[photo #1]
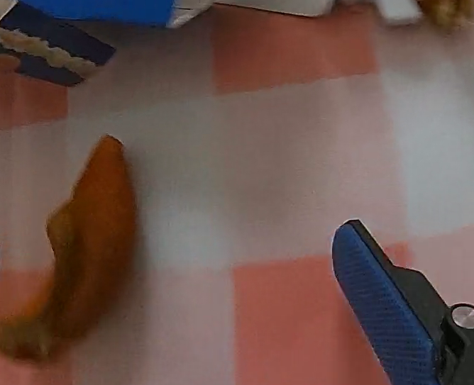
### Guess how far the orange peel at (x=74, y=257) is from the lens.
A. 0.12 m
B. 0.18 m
A

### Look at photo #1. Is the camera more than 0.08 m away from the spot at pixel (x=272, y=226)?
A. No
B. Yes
B

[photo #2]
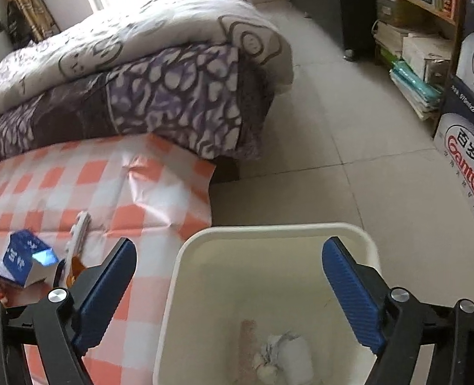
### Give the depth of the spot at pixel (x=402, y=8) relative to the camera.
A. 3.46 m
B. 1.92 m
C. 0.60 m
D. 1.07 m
C

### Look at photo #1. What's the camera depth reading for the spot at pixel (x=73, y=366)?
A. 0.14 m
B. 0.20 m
A

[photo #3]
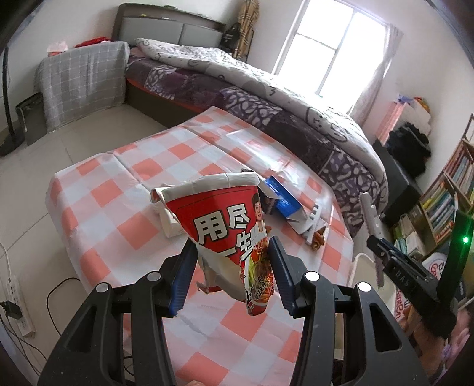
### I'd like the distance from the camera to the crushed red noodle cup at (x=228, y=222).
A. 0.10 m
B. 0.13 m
A

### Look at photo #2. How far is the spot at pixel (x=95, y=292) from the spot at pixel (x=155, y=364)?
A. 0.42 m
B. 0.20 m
B

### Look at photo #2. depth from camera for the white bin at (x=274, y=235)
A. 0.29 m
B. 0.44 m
A

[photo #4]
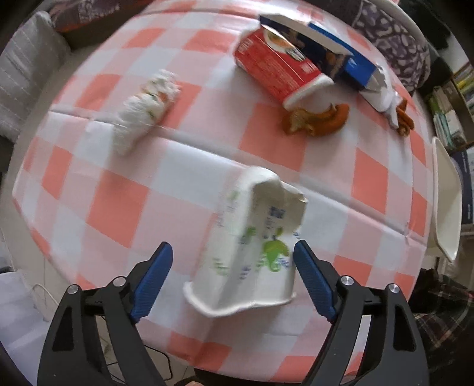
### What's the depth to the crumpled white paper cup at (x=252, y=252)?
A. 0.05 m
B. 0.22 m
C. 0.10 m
C

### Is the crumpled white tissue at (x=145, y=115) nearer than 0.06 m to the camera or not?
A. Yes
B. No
B

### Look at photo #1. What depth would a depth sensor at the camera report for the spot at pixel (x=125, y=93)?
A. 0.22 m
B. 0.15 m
B

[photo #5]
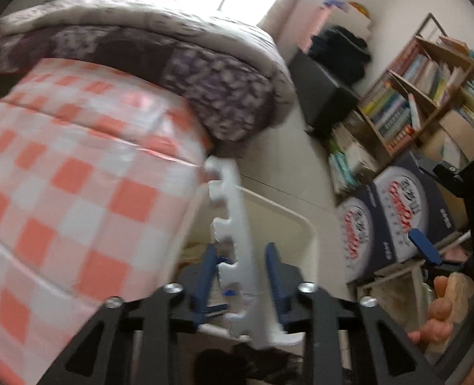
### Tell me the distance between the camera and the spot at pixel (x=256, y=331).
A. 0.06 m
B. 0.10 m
B

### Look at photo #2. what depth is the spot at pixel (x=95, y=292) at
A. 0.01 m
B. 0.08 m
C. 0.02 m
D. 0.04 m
B

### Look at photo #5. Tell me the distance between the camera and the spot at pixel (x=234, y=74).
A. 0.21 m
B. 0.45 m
B

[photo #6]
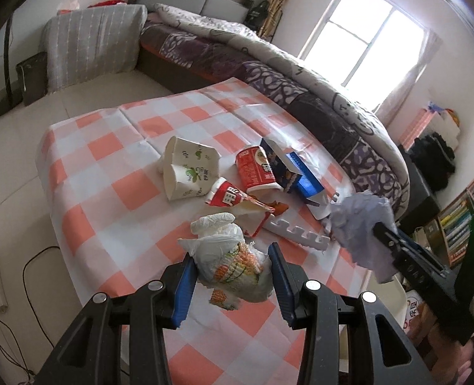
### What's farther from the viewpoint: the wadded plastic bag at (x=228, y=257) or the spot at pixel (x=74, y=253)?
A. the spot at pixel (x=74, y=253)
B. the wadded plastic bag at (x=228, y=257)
A

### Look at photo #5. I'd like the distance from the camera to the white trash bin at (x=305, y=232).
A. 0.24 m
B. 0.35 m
B

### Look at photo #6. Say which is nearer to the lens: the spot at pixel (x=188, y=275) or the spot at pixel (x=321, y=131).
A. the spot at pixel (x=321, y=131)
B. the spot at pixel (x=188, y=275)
B

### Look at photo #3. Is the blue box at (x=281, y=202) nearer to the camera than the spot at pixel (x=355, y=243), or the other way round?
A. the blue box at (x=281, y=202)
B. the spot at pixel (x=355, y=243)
A

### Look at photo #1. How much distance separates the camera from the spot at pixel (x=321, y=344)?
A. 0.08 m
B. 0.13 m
B

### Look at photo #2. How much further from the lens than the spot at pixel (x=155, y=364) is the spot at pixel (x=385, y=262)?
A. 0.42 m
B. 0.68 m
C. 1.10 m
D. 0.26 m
D

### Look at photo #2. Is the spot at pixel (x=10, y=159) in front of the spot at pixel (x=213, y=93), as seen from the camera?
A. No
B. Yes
A

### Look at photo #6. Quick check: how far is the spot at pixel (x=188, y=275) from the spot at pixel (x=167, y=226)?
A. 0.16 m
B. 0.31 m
A

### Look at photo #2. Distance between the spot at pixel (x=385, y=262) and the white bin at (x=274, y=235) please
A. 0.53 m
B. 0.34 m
B

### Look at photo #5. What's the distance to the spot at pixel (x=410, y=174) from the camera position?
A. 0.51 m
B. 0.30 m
A

